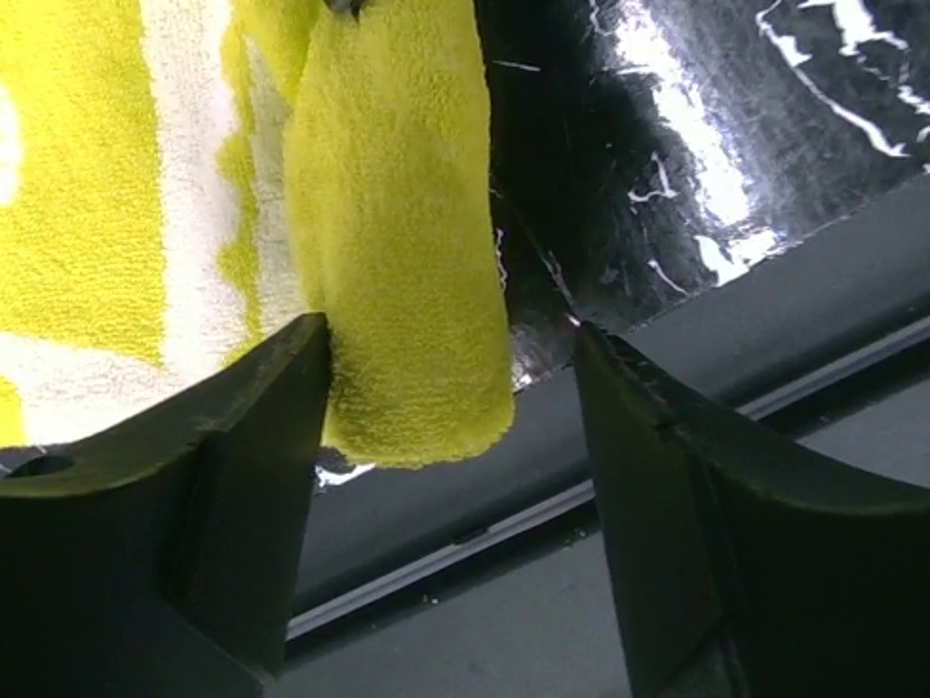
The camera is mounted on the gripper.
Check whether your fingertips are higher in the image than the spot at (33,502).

yes

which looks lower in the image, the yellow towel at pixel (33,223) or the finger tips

the finger tips

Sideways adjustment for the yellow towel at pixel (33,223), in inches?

4 inches left

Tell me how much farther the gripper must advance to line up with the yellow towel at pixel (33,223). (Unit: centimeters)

~3 centimeters

